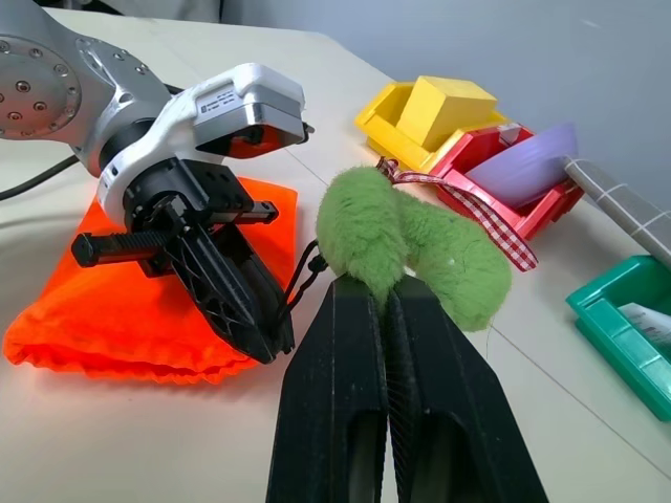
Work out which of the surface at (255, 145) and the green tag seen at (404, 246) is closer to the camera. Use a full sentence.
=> Checking the surface at (255, 145) against the green tag seen at (404, 246), the one with less depth is the green tag seen at (404, 246).
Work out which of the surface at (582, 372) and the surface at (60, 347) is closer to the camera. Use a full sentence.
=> Checking the surface at (582, 372) against the surface at (60, 347), the one with less depth is the surface at (60, 347).
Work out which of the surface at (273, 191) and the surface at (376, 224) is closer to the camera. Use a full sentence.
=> Checking the surface at (273, 191) against the surface at (376, 224), the one with less depth is the surface at (376, 224).
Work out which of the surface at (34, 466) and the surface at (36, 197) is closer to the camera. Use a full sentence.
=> Checking the surface at (34, 466) against the surface at (36, 197), the one with less depth is the surface at (34, 466).
